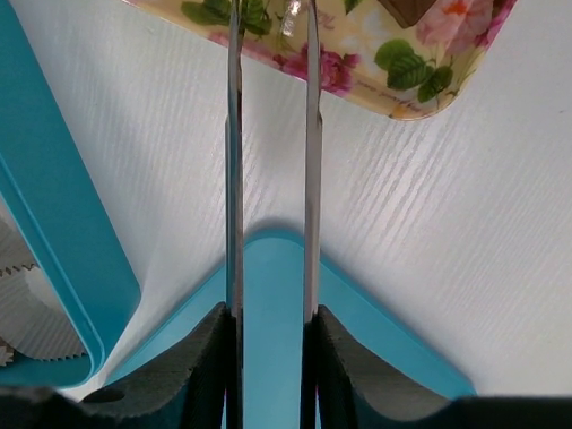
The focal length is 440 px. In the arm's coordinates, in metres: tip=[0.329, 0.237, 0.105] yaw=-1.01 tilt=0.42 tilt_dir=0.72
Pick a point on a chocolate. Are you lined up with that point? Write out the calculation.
Chocolate: at (405, 9)
Going straight down, the gripper lands at: (286, 219)
Offset right in the image ≈ 0.045 m
Offset up in the image ≈ 0.094 m
Image right, in the arm's axes = (cos(yaw), sin(yaw)) = (cos(-1.01), sin(-1.01)) = (0.532, -0.847)
Image up, in the arm's axes = (-sin(yaw), cos(yaw)) = (0.847, 0.532)
Move = offset right · image right + offset up · image up = 0.045 · (0.532, -0.847) + 0.094 · (0.847, 0.532) = (0.104, 0.012) m
Goal = tip + move = (0.329, 0.237) + (0.104, 0.012) = (0.433, 0.249) m
Length of the move = √(0.104² + 0.012²) = 0.105 m
Lined up (within 0.02 m)? 0.105 ≥ 0.02, so no
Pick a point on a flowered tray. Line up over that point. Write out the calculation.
Flowered tray: at (399, 71)
Going straight down, the gripper lands at: (286, 219)
Offset right in the image ≈ 0.047 m
Offset up in the image ≈ 0.072 m
Image right, in the arm's axes = (cos(yaw), sin(yaw)) = (cos(-1.01), sin(-1.01)) = (0.532, -0.847)
Image up, in the arm's axes = (-sin(yaw), cos(yaw)) = (0.847, 0.532)
Move = offset right · image right + offset up · image up = 0.047 · (0.532, -0.847) + 0.072 · (0.847, 0.532) = (0.086, -0.002) m
Goal = tip + move = (0.329, 0.237) + (0.086, -0.002) = (0.415, 0.235) m
Length of the move = √(0.086² + (-0.002)²) = 0.086 m
Already lined up (within 0.02 m)? 0.086 ≥ 0.02, so no
